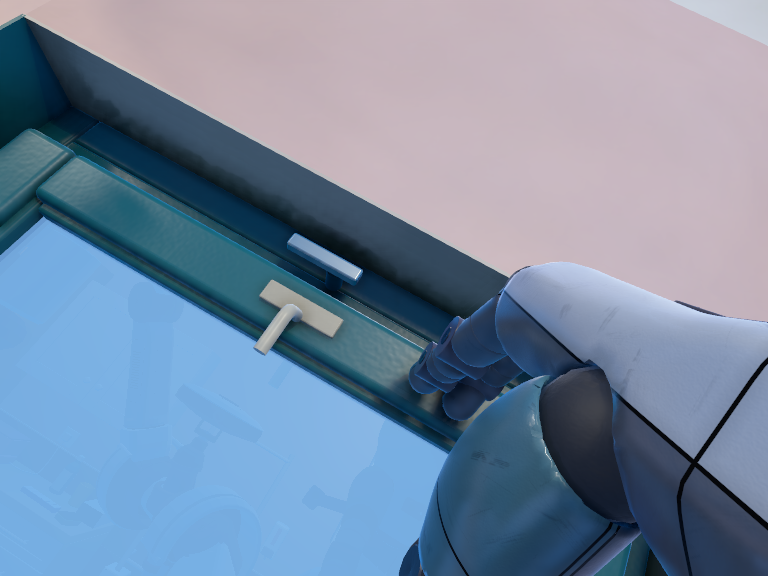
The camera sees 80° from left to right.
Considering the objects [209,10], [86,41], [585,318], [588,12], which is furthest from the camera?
[588,12]

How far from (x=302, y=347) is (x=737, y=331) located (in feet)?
0.74

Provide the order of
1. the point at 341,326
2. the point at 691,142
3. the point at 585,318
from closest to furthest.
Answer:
the point at 585,318, the point at 341,326, the point at 691,142

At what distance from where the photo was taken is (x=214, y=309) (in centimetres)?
27.9

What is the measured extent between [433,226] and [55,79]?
0.31 metres

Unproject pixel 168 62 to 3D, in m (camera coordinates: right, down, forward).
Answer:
(-0.143, -0.150, 0.303)

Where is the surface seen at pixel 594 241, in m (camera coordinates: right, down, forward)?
(0.135, -0.030, 0.292)

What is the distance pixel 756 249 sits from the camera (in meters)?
0.31

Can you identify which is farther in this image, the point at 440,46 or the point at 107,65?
the point at 440,46

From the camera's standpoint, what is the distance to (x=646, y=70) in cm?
39.1

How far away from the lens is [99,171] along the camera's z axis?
298mm

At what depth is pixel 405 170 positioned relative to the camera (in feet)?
0.96

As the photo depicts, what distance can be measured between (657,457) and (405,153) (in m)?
0.26

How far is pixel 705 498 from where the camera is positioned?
0.06 metres

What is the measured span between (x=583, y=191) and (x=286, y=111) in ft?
0.68

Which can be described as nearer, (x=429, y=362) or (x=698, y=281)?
(x=429, y=362)

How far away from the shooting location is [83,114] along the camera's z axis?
0.36 m

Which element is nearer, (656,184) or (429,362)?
(429,362)

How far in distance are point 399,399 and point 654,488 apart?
199 millimetres

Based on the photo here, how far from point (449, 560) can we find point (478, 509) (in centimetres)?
1.6

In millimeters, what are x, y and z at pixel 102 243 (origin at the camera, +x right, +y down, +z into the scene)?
(-177, -28, 287)

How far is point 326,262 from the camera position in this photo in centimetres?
30.0

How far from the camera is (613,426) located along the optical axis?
8.1 centimetres
